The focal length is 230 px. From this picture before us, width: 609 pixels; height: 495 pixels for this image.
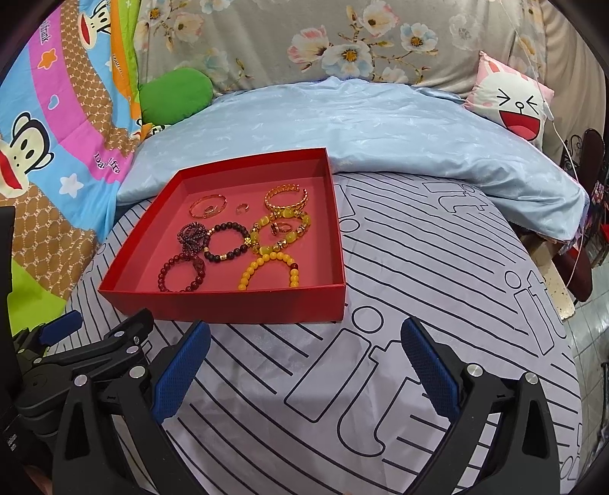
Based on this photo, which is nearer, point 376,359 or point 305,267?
point 376,359

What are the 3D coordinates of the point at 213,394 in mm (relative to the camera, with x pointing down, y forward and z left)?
(106, 149, 71)

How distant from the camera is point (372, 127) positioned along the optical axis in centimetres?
41.3

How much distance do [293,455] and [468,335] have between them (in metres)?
0.165

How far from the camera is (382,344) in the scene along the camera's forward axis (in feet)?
0.545

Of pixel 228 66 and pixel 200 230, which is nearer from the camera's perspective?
pixel 200 230

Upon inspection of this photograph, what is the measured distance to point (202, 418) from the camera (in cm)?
13.5

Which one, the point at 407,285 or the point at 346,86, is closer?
the point at 407,285

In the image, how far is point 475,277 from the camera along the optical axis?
0.633 feet

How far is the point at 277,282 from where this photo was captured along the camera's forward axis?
0.708 feet

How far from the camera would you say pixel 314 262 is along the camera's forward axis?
229mm

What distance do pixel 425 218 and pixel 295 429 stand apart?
10.16 inches

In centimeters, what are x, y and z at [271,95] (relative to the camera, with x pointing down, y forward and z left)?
(-62.8, 76.0, 13.2)

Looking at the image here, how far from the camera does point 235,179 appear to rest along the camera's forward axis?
34.2 cm

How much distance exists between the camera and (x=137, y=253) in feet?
0.774

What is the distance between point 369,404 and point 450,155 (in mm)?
387

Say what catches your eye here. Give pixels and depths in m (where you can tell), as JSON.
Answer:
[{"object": "dark red bead bracelet", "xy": [181, 274]}, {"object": "yellow bead bracelet", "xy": [266, 272]}, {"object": "pink rabbit pillow", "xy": [509, 103]}, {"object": "black bead bracelet", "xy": [227, 242]}, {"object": "shallow red box", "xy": [266, 308], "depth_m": 0.168}, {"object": "folded light blue quilt", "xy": [380, 128], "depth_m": 0.407}]

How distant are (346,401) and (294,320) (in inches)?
2.97
